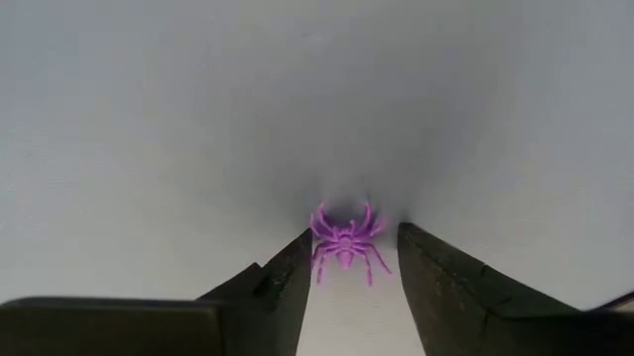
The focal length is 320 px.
lens-to-spot at (604, 198) distance: 0.103 m
the spot at (323, 326) depth from viewpoint: 0.131 m
more remote of the spot at (135, 297) and the spot at (28, 50): The spot at (135, 297)
Euclidean the spot at (604, 198)–the tiny purple spider trinket near (345, 242): 0.086 m
camera proximity the spot at (398, 161) vs the spot at (337, 293): The spot at (398, 161)
the tiny purple spider trinket near (345, 242) camera range: 0.111 m
camera range to the spot at (231, 239): 0.115 m
